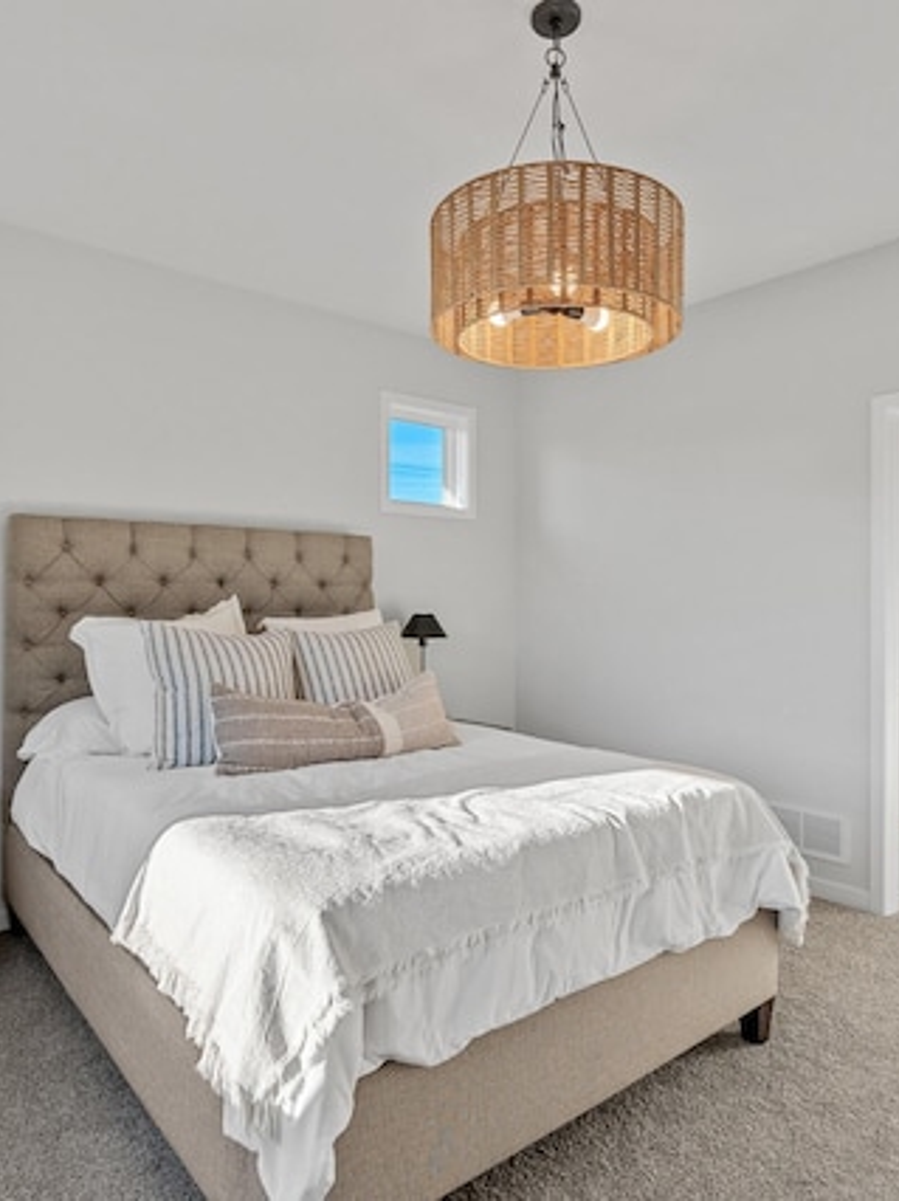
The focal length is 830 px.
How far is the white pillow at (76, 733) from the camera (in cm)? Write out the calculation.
Edge pixels: (16, 754), (120, 745)
Real size: about 35.5 cm
Apparent size = sqrt((120 - 16)^2 + (754 - 745)^2) = 104 px
Depth = focal length * real size / apparent size = 830 * 35.5 / 104 = 283.3 cm
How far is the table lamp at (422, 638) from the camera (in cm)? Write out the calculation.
Edge pixels: (403, 623), (426, 668)
Real size: about 24.9 cm
Apparent size = sqrt((426 - 403)^2 + (668 - 623)^2) = 51 px
Depth = focal length * real size / apparent size = 830 * 24.9 / 51 = 405.2 cm
